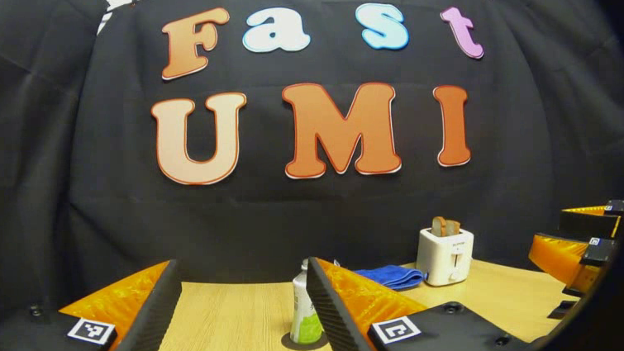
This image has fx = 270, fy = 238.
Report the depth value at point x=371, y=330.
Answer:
78 mm
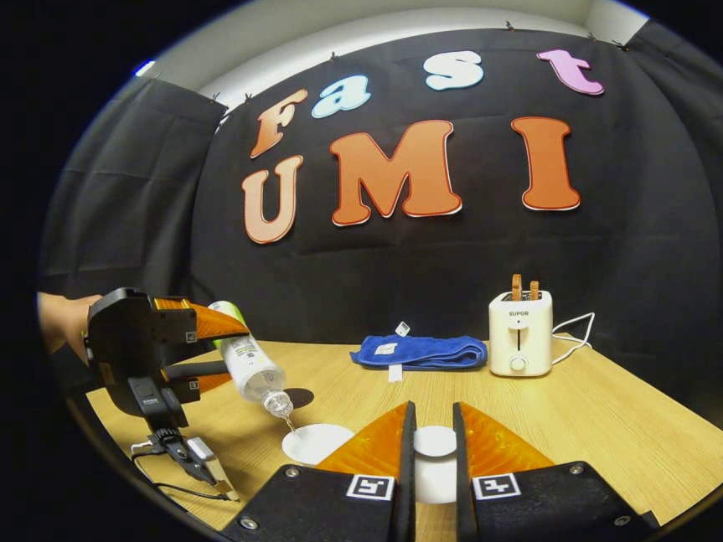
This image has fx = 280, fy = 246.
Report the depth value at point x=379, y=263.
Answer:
734 mm
